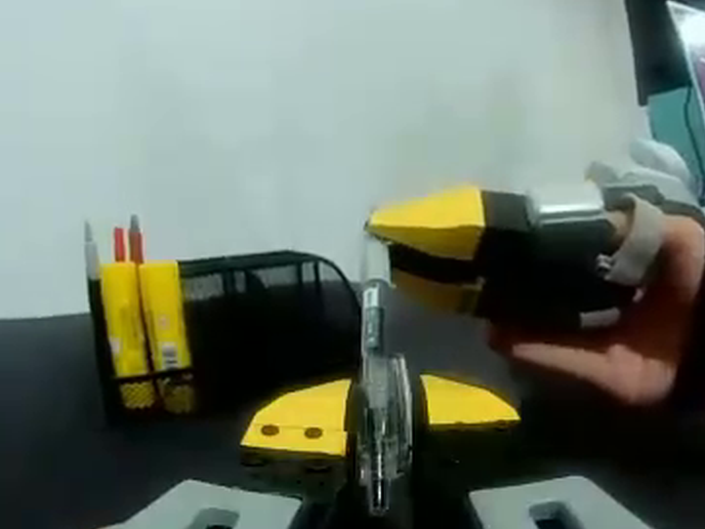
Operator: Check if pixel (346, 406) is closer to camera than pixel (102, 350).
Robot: yes
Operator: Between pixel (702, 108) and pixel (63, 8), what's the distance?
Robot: Around 89 cm.
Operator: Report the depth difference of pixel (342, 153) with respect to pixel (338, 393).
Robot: 70 cm, approximately.
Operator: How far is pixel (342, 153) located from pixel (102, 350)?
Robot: About 63 cm apart.
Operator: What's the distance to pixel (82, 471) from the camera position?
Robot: Approximately 18 cm.
